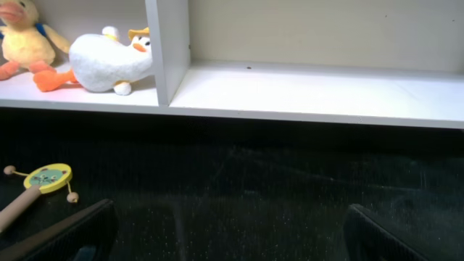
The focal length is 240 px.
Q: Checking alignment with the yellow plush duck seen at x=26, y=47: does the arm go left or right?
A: left
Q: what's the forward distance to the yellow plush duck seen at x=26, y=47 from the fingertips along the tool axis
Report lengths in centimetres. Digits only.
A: 29.9
